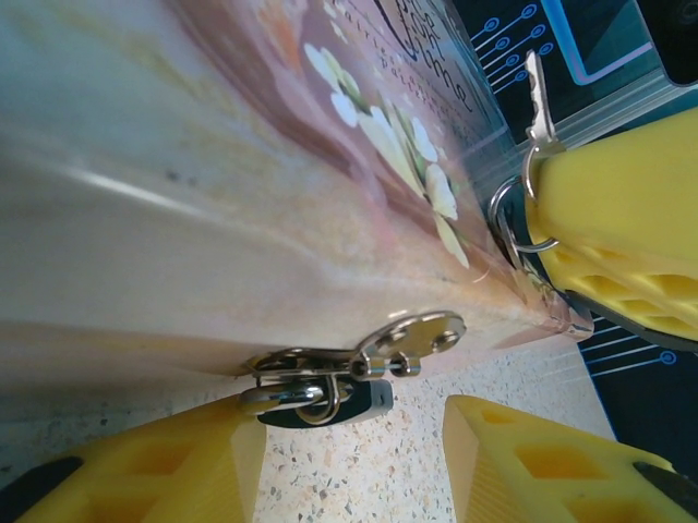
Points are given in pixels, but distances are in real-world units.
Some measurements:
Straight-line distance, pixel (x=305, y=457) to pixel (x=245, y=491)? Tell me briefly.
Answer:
Somewhere around 6.0 centimeters.
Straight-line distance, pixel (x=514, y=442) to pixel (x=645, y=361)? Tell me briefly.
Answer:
Somewhere around 64.6 centimeters.
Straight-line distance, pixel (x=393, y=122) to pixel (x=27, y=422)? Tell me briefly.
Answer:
Somewhere around 9.0 centimeters.
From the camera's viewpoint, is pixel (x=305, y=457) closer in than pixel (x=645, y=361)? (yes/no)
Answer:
Yes.
